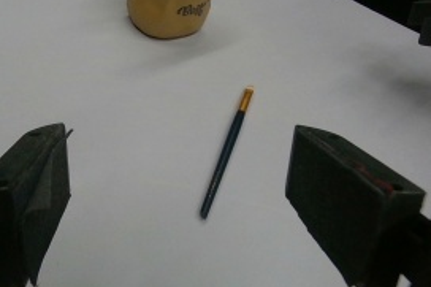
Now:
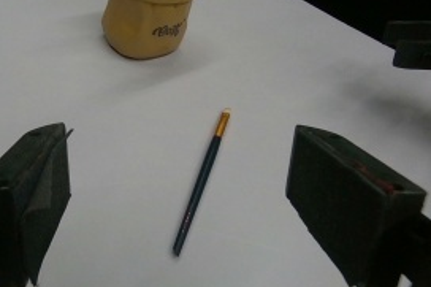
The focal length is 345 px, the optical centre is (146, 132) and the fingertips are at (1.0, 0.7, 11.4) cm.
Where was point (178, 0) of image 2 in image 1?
out of view
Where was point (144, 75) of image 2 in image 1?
[168, 54]
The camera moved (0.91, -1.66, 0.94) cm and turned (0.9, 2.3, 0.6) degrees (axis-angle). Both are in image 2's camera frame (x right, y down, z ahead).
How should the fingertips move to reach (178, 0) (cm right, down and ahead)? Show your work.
In image 1: out of view, so can't triangulate
Depth by eye: about 30.8 cm
Right of the camera = (x - centre x) * depth / focal length = (178 - 146) * 30.8 / 345 = 2.9 cm
Down from the camera = (y - centre y) * depth / focal length = (0 - 132) * 30.8 / 345 = -11.8 cm
Offset = (right, down, depth) - fingertips = (2.9, -11.8, 30.8) - (1.0, 0.7, 11.4) = (1.9, -12.5, 19.4) cm
Would closing now pinch that exact spot? no
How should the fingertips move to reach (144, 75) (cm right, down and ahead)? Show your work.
In image 1: (168, 54)
Lens distortion: small
With the camera's turn undone = (168, 54) rotated by (-0.9, -2.3, -0.6) degrees = (153, 60)
Parallax in y = 60 - 75 = -15 px
Pixels from centre = 60 - 132 = -72 px
Depth = (focal length * move down - pixels from centre * move ahead) / parallax = (345 * (-1.66) - (-72) * 0.94) / (-15) = (-572.7 - (-67.68)) / (-15) = -505.02 / (-15) = 33.7 cm
Right of the camera = (x - centre x) * depth / focal length = (144 - 146) * 33.7 / 345 = -0.2 cm
Down from the camera = (y - centre y) * depth / focal length = (75 - 132) * 33.7 / 345 = -5.6 cm
Offset = (right, down, depth) - fingertips = (-0.2, -5.6, 33.7) - (1.0, 0.7, 11.4) = (-1.2, -6.3, 22.3) cm
Would closing now pinch that exact spot? no
